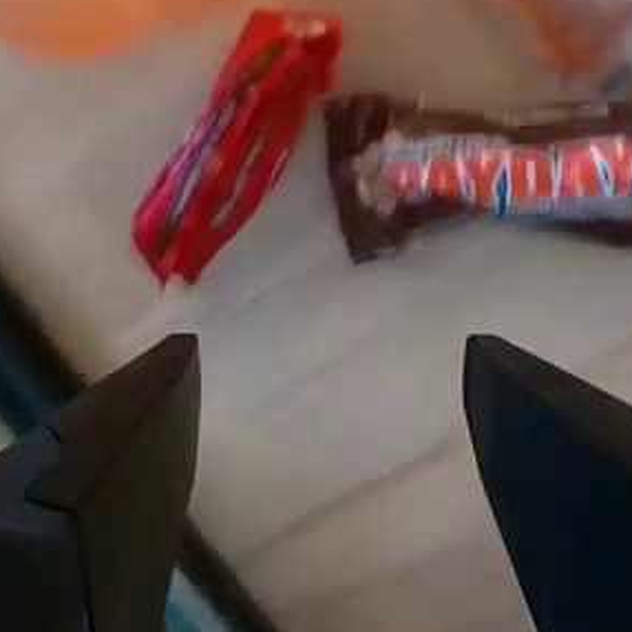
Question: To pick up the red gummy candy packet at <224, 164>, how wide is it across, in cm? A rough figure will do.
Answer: Roughly 2 centimeters

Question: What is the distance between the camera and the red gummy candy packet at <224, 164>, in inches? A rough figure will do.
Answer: Roughly 7 inches

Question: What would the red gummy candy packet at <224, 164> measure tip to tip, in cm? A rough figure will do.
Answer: Roughly 7 centimeters

